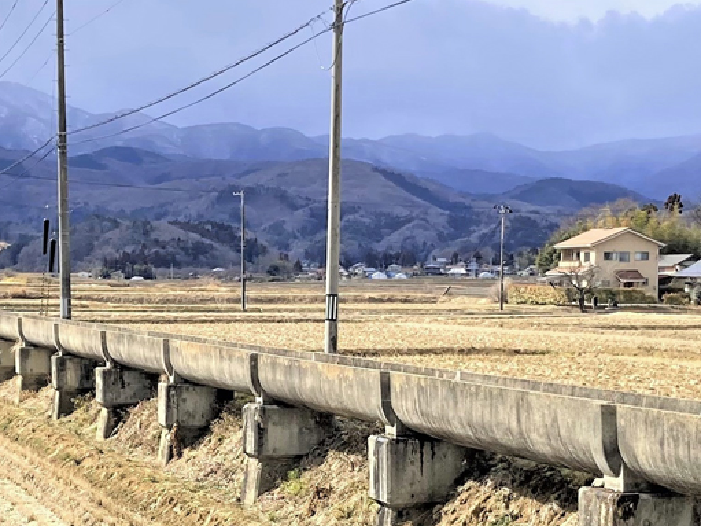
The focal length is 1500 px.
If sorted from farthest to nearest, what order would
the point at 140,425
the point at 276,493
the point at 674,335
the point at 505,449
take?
the point at 674,335 → the point at 140,425 → the point at 276,493 → the point at 505,449

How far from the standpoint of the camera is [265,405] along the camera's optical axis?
16327mm

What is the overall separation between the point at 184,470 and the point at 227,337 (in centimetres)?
3089

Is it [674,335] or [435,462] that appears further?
[674,335]

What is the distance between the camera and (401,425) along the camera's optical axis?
13.5 meters

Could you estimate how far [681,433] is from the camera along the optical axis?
9.81m

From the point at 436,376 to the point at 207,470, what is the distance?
575 cm

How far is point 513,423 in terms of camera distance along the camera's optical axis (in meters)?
11.7

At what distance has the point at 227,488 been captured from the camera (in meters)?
17.3

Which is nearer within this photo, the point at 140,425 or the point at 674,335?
the point at 140,425

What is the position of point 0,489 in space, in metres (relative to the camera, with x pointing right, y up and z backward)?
(-4.28, -2.77, -18.28)

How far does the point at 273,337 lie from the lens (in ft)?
167

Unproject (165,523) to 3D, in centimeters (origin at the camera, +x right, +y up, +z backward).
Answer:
(-196, -274, -1593)

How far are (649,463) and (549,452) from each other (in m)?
1.25

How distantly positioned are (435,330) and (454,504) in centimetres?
5305

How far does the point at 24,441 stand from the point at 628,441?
1519 centimetres

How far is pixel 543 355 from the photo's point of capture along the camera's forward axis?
146 feet

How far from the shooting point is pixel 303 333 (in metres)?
56.6

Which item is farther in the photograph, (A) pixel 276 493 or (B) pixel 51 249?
(B) pixel 51 249

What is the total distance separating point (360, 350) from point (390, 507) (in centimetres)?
3172

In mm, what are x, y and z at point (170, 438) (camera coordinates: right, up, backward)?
(-2372, -2308, -19814)

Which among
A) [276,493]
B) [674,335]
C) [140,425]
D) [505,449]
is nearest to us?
[505,449]

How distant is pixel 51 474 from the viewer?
19528 mm
